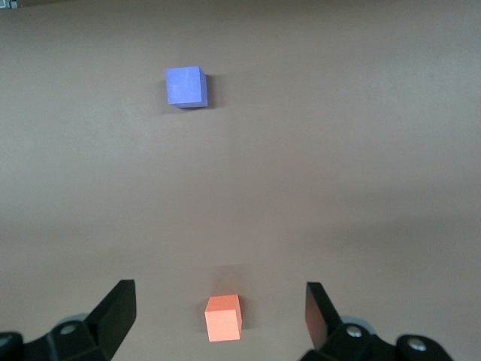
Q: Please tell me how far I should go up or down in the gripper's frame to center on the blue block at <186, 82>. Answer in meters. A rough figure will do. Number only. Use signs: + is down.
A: -0.19
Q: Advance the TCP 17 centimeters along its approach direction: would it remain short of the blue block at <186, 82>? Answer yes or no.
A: yes
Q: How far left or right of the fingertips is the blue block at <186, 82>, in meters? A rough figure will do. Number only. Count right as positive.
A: -0.08
